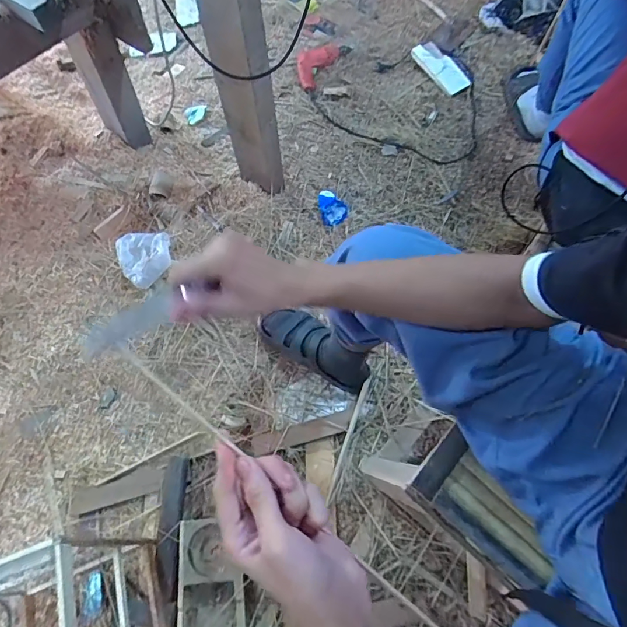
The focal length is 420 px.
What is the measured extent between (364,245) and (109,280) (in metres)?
0.797

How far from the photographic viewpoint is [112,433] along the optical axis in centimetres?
90.6

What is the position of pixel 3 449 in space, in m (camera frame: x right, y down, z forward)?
(-0.667, 0.293, 0.883)

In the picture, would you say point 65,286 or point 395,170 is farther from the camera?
point 395,170

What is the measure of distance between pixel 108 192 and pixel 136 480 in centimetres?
76.8

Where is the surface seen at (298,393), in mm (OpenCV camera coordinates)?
(-35, 173, 952)

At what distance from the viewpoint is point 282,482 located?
0.315 meters

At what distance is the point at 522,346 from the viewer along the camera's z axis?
1.483 feet

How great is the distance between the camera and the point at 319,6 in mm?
1491

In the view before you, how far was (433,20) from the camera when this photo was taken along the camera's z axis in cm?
144.0

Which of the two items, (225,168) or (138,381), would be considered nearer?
(138,381)

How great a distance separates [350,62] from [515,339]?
1327 millimetres

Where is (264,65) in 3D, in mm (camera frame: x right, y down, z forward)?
(-96, -487, 794)

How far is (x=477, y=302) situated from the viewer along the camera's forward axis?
420mm

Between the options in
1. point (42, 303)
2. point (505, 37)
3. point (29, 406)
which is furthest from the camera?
point (505, 37)

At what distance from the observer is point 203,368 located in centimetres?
95.7

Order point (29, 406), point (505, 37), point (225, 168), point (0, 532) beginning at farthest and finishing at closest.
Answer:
point (505, 37) > point (225, 168) > point (29, 406) > point (0, 532)

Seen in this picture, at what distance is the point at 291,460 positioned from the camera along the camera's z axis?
0.881 meters

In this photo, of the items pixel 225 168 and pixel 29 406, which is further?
pixel 225 168

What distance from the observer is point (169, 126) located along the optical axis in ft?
4.236

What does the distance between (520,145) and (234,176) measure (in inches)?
32.80

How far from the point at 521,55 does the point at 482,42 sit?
0.128m

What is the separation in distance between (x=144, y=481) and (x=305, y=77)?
1.290 m
